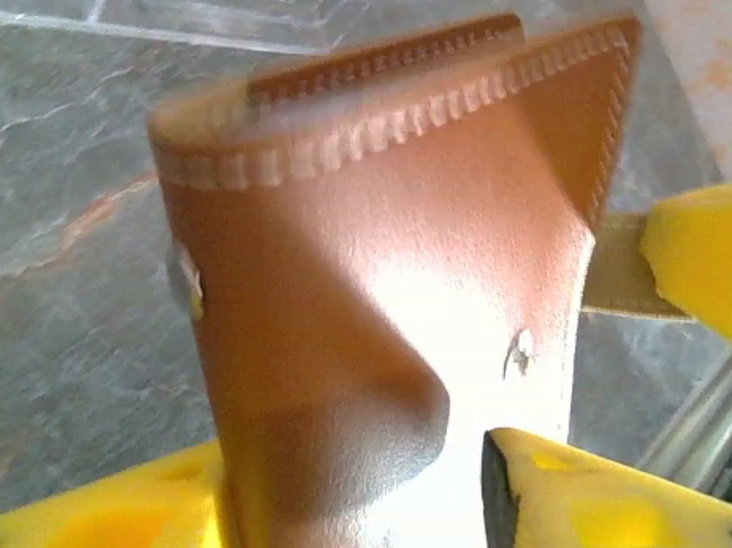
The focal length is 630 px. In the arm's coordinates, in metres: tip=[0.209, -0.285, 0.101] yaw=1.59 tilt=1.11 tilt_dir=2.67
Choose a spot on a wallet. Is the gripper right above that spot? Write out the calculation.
Wallet: at (385, 206)
Where the gripper would land: (374, 463)
Error right in the picture ≈ -0.026 m
Error up in the picture ≈ 0.021 m
Picture right, in the arm's axes = (cos(yaw), sin(yaw)) = (cos(1.59), sin(1.59)) = (-0.019, 1.000)
Picture up, in the arm's axes = (-sin(yaw), cos(yaw)) = (-1.000, -0.019)
Move = error right * picture right + error up * picture up = -0.026 * (-0.019, 1.000) + 0.021 * (-1.000, -0.019) = (-0.021, -0.026) m
New position = tip + move = (0.209, -0.285) + (-0.021, -0.026) = (0.188, -0.311) m
Distance to move = sqrt((-0.021)^2 + (-0.026)^2) = 0.033 m
Lined up (within 0.02 m)? 0.033 >= 0.02, so no
